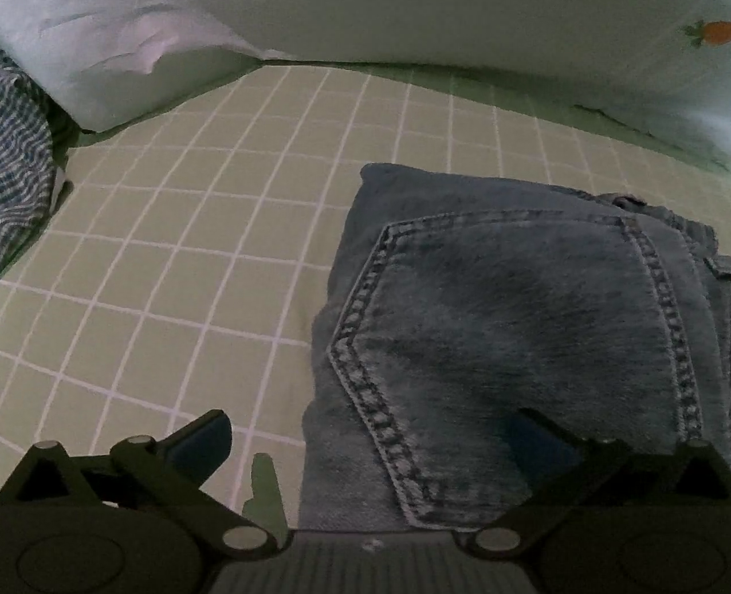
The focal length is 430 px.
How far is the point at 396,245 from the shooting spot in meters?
0.181

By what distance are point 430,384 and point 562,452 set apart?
0.054m

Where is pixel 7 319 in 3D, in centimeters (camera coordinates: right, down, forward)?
(-23.2, 1.7, 20.0)

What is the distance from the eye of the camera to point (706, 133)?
346mm

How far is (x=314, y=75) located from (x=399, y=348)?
0.311 m

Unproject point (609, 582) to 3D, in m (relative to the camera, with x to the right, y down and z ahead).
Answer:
(0.033, 0.039, 0.040)

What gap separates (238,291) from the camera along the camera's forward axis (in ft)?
0.731

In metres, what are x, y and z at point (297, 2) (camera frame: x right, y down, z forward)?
(-0.061, -0.261, 0.305)

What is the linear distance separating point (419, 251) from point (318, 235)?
9.0cm

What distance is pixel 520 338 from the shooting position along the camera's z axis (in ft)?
0.476

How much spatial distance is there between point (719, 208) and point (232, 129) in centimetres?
45.3

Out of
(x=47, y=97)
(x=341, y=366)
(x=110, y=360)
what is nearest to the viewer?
(x=341, y=366)

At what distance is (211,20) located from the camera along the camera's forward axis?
0.306 metres

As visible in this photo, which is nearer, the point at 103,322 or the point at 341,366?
the point at 341,366

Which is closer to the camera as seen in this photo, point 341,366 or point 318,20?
point 341,366

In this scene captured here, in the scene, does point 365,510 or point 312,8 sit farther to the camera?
point 312,8

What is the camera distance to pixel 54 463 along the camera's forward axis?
0.066 meters

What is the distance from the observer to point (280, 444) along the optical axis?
0.180 meters

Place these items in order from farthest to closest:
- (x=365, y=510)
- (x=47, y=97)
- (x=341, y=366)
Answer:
(x=47, y=97) > (x=341, y=366) > (x=365, y=510)

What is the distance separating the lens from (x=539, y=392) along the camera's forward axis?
134 millimetres

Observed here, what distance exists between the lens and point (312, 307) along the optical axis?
0.722ft

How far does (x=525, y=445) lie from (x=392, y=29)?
0.359 m

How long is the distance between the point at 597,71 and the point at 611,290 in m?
0.306
